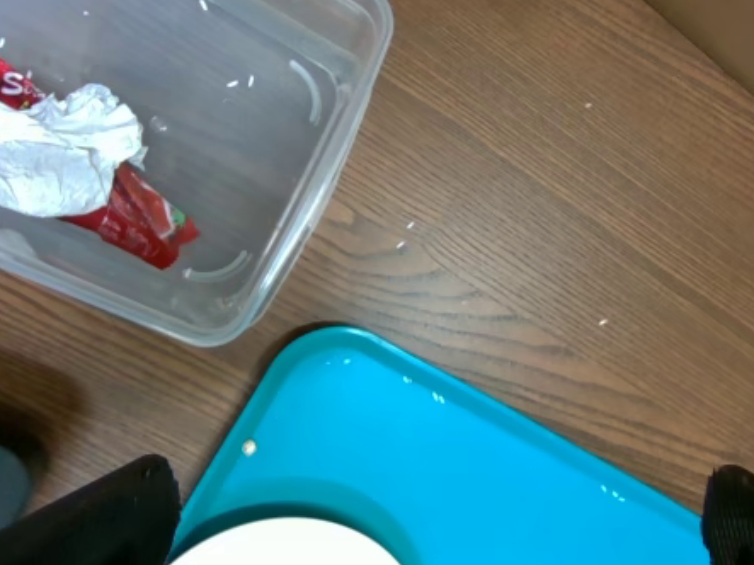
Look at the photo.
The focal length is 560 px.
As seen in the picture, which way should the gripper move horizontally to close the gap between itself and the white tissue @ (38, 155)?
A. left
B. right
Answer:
A. left
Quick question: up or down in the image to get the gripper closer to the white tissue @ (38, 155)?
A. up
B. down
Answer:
A. up
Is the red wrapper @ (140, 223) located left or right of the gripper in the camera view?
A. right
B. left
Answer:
B. left
